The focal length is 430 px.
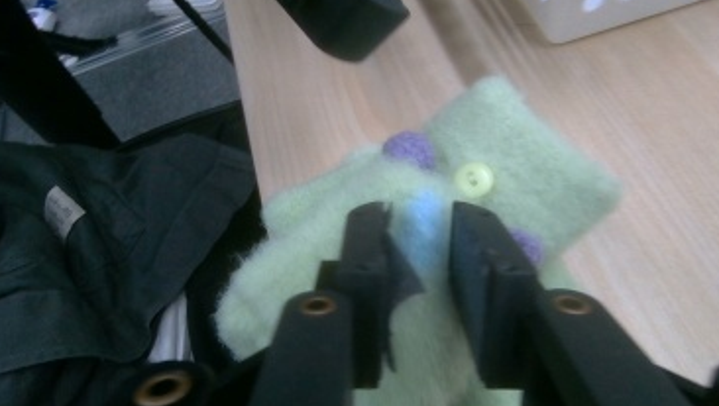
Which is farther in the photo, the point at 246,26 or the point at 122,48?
the point at 122,48

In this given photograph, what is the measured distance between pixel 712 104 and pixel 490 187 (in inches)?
4.47

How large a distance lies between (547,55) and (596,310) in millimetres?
151

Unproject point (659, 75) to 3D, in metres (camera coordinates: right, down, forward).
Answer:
(0.122, -0.052, 0.168)

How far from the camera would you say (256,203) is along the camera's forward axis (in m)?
0.261

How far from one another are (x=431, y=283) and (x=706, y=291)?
105 millimetres

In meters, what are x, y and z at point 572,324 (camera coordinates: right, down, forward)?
(0.031, 0.018, 0.061)

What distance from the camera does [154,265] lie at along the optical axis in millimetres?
259

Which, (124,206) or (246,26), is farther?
(124,206)

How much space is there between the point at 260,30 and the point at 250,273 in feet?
0.527

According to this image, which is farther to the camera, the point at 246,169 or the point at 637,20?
the point at 246,169

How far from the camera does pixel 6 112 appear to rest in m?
1.289

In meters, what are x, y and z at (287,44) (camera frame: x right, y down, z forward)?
(-0.036, -0.080, 0.218)

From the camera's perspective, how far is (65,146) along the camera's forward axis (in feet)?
1.081

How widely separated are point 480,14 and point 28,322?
25.2cm

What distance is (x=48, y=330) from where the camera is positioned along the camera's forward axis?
19.7 cm

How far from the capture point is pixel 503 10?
0.200 metres

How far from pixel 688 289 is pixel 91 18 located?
1634 millimetres

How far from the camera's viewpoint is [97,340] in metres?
0.213

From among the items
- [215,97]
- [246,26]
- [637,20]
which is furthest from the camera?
[215,97]

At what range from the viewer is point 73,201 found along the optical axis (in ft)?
0.909

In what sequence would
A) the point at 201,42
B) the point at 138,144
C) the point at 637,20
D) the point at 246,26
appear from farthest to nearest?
the point at 201,42 → the point at 138,144 → the point at 246,26 → the point at 637,20

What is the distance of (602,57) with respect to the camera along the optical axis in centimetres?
17.7
